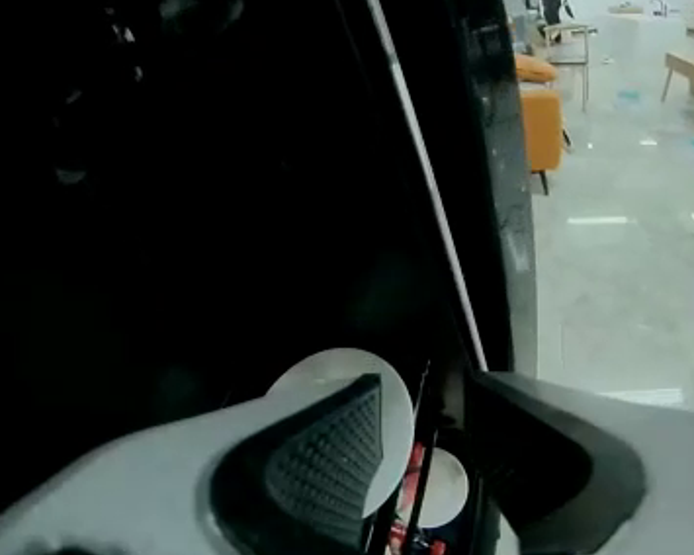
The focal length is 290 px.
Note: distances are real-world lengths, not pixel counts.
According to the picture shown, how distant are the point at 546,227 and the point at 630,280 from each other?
0.437 metres

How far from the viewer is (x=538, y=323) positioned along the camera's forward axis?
0.876m

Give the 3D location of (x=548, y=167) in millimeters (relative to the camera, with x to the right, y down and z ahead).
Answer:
(952, -517, 1127)

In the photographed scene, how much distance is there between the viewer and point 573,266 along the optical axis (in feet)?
3.058

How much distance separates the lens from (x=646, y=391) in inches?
22.61

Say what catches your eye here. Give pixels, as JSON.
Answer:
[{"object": "larger disc", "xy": [391, 405]}, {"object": "smaller disc", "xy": [444, 487]}]

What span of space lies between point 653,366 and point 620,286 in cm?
32.7

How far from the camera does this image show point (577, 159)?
4.261ft

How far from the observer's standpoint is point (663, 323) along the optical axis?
64.0cm

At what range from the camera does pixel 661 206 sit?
0.866 meters

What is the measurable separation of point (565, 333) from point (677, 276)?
54.1cm

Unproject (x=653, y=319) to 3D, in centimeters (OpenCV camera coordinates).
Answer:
(99.9, 18.8, 66.5)

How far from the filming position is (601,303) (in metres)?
0.799

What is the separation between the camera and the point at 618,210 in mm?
976
